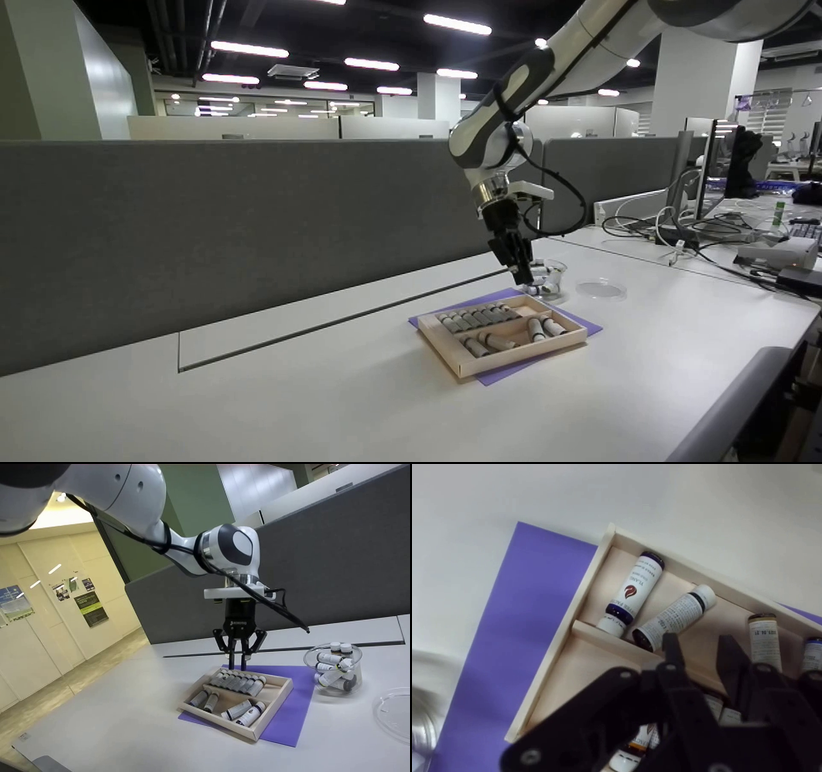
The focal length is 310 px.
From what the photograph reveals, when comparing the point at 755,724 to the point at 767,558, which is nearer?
the point at 755,724

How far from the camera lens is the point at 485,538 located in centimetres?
27.1

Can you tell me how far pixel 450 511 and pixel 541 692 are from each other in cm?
16.6

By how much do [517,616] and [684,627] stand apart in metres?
0.14

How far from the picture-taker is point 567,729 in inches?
3.62

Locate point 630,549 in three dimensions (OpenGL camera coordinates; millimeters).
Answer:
(13, 60, -276)

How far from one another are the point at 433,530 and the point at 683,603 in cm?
21.2

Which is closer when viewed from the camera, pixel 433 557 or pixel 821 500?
pixel 433 557

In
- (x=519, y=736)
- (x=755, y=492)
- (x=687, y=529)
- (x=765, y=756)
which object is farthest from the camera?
(x=755, y=492)

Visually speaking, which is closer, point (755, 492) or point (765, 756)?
point (765, 756)

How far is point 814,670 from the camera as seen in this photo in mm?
118

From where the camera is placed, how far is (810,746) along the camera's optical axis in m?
0.07

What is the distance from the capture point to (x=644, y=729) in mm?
231

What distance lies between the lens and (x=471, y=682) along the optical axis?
24.4cm

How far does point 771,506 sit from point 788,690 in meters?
0.30

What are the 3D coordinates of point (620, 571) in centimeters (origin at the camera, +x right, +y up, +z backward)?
(0.4, 4.1, -27.8)

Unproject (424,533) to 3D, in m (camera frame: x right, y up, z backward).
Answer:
(-0.152, 0.067, -0.263)

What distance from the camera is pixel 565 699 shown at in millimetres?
247

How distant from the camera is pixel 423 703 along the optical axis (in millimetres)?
237

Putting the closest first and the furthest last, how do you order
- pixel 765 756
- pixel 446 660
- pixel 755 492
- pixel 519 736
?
pixel 765 756 → pixel 519 736 → pixel 446 660 → pixel 755 492

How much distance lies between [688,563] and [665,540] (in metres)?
0.04

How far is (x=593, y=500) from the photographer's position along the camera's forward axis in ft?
0.97

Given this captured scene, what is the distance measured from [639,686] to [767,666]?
54 mm
